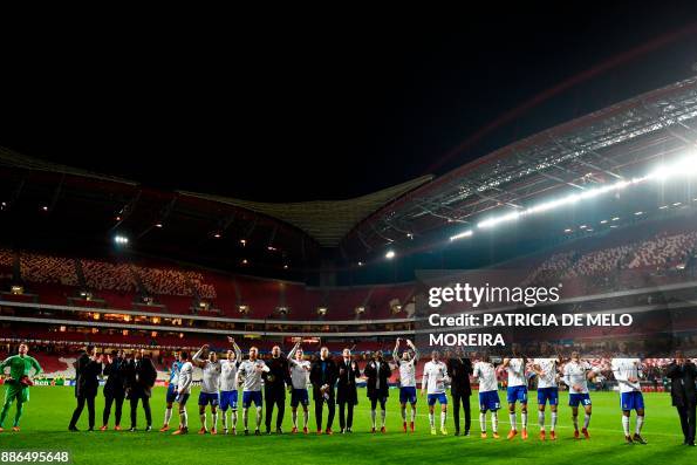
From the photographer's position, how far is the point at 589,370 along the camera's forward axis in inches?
631

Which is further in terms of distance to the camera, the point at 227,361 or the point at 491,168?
the point at 491,168

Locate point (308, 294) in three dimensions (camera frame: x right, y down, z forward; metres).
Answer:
(-5.48, 8.54, 79.24)

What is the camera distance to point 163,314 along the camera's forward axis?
67.4 meters

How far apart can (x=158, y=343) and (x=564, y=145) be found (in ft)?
164

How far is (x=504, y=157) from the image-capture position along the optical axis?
3767cm

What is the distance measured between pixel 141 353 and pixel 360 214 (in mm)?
40464

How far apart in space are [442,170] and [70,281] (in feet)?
150

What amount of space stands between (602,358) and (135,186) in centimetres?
3840

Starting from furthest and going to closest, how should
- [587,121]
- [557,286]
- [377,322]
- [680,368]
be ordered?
[377,322]
[557,286]
[587,121]
[680,368]

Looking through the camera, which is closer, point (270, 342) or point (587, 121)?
point (587, 121)

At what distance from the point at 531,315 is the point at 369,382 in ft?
133

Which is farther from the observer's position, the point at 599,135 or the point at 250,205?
the point at 250,205

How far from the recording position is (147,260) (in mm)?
72754

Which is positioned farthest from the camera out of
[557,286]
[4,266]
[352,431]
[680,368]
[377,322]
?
[377,322]

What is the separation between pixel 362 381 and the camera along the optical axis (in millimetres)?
48614

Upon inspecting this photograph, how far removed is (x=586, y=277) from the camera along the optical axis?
160ft

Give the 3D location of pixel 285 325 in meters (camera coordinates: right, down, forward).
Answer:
(-8.17, 11.96, 74.49)

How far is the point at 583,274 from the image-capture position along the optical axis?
49522 mm

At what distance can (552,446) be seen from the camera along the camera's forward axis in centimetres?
1274

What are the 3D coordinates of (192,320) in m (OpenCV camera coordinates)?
(-19.00, 10.72, 70.34)

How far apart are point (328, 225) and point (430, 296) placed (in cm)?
1731

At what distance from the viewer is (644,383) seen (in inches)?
1513
